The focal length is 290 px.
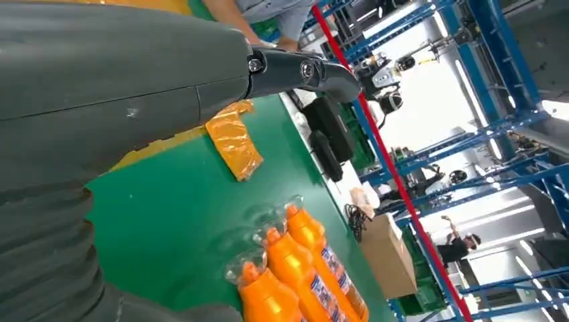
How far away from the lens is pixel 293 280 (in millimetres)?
420

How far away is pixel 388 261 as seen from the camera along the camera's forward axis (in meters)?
0.882

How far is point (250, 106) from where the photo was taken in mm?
657

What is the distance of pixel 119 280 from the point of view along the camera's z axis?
0.261 m

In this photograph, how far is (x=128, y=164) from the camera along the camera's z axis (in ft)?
1.061

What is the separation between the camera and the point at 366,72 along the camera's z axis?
304.7cm
